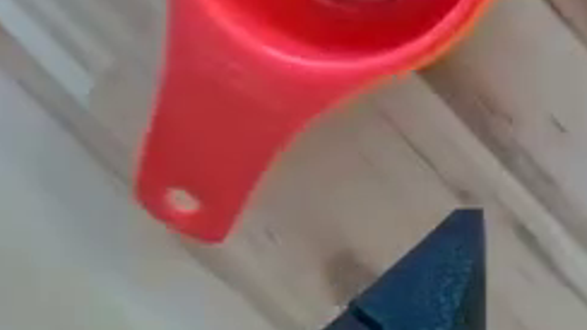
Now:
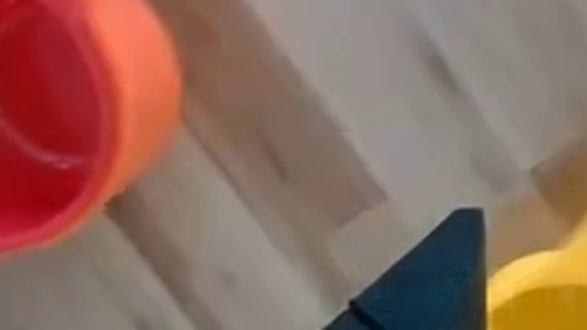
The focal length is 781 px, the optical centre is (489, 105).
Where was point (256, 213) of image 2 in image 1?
[585, 43]
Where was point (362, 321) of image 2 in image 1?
on the gripper
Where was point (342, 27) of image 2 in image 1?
out of view
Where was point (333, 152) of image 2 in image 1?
out of view
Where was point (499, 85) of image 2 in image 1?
out of view
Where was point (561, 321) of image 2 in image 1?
out of view
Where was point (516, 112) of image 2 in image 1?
out of view
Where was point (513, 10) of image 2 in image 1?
out of view
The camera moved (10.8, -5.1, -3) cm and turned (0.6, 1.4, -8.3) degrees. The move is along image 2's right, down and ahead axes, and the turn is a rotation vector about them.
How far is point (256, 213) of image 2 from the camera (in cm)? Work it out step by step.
In image 1: (585, 43)
Lens distortion: small
With the camera's turn undone = (585, 43) rotated by (-0.6, -1.4, 8.3) degrees = (573, 64)
Parallax in x = 573 - 256 = 317 px
Pixels from centre = 573 - 489 = 84 px
Depth = (focal length * move right - pixels from centre * move ahead) / parallax = (781 * 10.8 - 84 * (-3)) / 317 = (8434.8 - (-252)) / 317 = 8686.8 / 317 = 27.4 cm
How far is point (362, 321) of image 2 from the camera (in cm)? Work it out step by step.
In image 1: it moves with the camera, so can't triangulate
Depth ≈ 7.1 cm
